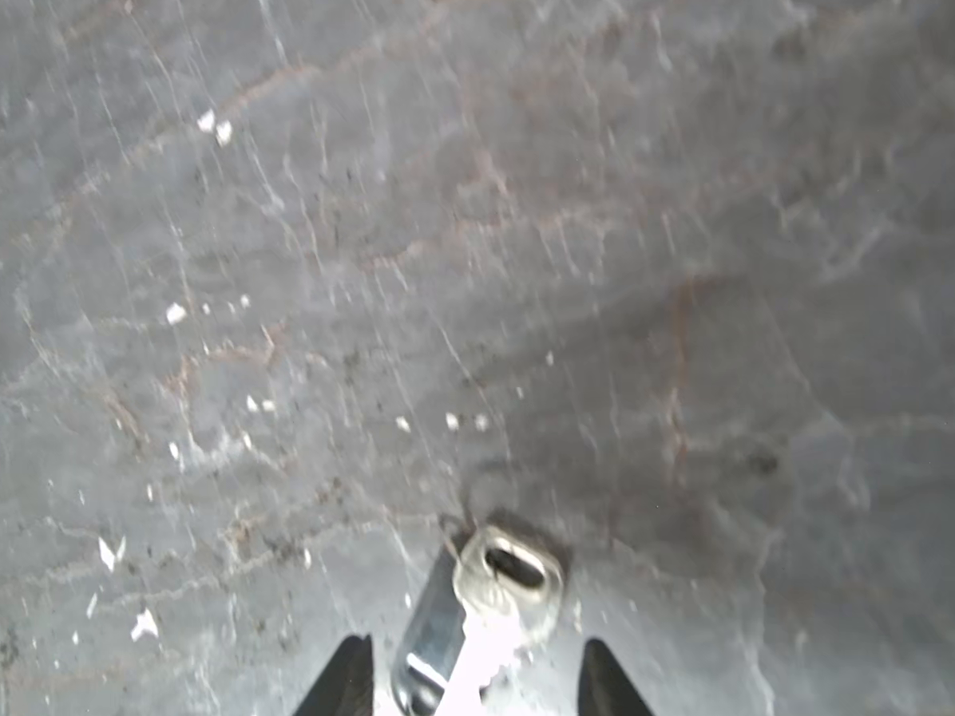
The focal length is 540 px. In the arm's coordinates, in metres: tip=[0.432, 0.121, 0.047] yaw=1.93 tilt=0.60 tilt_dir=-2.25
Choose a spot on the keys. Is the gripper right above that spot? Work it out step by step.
Keys: at (486, 596)
Going straight down, the gripper lands at: (516, 589)
Error right in the picture ≈ -0.007 m
Error up in the picture ≈ -0.003 m
Picture right, in the arm's axes = (cos(yaw), sin(yaw)) = (cos(1.93), sin(1.93)) = (-0.352, 0.936)
Picture up, in the arm's axes = (-sin(yaw), cos(yaw)) = (-0.936, -0.352)
Move = error right * picture right + error up * picture up = -0.007 * (-0.352, 0.936) + (-0.003) * (-0.936, -0.352) = (0.005, -0.005) m
Goal = tip + move = (0.432, 0.121) + (0.005, -0.005) = (0.437, 0.116) m
Distance to move = sqrt(0.005^2 + (-0.005)^2) = 0.007 m
Lined up (within 0.02 m)? 0.007 < 0.02, so yes
